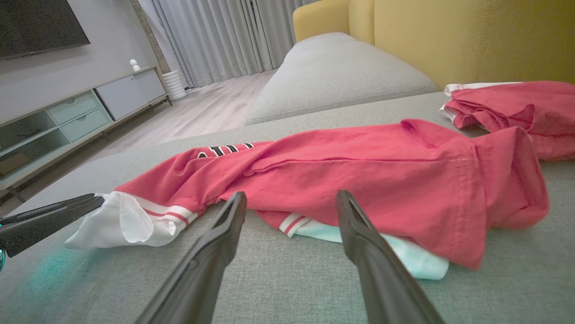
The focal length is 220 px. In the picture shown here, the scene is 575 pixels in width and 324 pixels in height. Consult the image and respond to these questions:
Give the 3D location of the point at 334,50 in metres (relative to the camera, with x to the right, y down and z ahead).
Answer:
(0.227, -0.632, 1.071)

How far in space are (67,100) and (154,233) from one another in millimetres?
2316

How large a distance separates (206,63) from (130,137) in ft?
6.93

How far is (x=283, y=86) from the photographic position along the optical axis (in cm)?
73.2

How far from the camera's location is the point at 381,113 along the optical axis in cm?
35.0

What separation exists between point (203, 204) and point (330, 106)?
0.46 meters

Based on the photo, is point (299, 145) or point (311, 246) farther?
point (299, 145)

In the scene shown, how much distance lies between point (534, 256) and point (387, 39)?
120.4 centimetres

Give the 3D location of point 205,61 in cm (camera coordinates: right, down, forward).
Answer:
(-133.5, -190.4, 352.9)

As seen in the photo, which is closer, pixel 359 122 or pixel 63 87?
pixel 359 122

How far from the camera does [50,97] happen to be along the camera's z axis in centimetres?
183.3

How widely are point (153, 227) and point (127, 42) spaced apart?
11.647 ft

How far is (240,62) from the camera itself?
11.387ft

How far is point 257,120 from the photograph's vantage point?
24.75 inches

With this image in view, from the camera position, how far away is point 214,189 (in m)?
0.22

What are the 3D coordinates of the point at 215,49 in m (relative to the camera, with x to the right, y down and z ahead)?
(-1.123, -2.024, 3.411)

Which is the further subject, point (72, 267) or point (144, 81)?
point (144, 81)

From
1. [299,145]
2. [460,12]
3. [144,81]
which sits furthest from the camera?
[144,81]

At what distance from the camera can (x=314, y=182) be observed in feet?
0.59

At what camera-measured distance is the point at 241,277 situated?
17.5 cm

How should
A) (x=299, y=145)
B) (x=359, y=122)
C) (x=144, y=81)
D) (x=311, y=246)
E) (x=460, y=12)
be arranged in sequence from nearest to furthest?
(x=311, y=246) → (x=299, y=145) → (x=359, y=122) → (x=460, y=12) → (x=144, y=81)

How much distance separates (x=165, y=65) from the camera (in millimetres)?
2983

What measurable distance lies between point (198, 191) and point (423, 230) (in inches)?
7.94
